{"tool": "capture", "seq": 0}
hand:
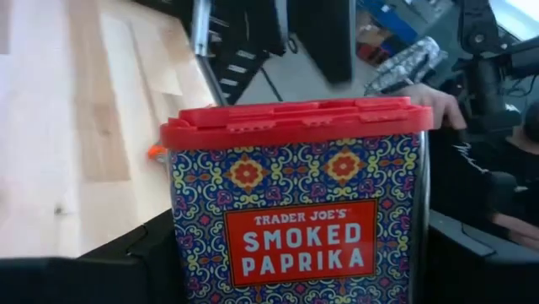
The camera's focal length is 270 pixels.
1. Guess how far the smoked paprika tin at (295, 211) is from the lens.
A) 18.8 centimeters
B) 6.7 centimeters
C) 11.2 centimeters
B
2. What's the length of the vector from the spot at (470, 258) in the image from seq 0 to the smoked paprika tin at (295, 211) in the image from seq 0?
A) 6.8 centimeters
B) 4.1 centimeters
B
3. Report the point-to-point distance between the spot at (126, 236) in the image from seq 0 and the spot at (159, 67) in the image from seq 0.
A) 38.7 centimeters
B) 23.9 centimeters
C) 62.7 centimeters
A
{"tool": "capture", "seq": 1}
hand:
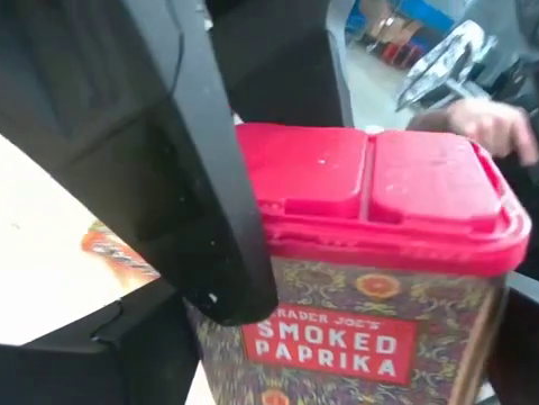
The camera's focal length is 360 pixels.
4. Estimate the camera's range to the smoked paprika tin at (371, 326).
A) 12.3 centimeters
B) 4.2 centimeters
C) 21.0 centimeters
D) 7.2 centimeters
D
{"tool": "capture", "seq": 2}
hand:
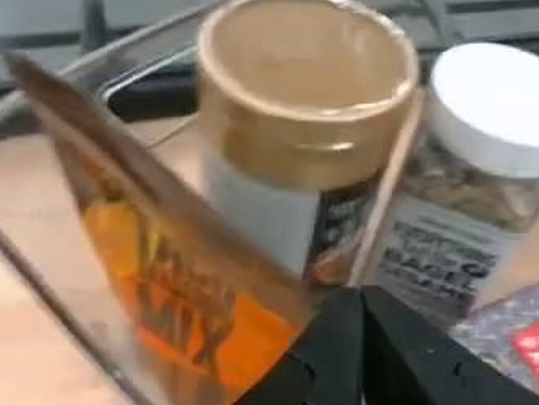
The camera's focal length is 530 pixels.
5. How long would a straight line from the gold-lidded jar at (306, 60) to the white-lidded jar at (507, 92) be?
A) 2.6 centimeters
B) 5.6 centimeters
B
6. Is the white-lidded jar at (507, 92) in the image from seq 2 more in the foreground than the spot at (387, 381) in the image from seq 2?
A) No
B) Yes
A
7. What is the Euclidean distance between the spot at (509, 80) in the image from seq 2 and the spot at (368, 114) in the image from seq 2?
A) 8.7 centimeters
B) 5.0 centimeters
B
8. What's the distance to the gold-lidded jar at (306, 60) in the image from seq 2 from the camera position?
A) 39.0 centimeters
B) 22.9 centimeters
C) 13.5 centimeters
C
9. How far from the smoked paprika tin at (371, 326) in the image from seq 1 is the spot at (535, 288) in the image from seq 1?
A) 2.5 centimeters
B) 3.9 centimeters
B
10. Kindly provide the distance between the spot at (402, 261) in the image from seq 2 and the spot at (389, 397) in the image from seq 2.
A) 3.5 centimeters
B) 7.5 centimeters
B
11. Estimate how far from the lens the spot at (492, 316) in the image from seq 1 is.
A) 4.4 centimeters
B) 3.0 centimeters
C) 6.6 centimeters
C
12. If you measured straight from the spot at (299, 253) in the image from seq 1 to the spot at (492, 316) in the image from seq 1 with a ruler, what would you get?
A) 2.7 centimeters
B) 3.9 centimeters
B
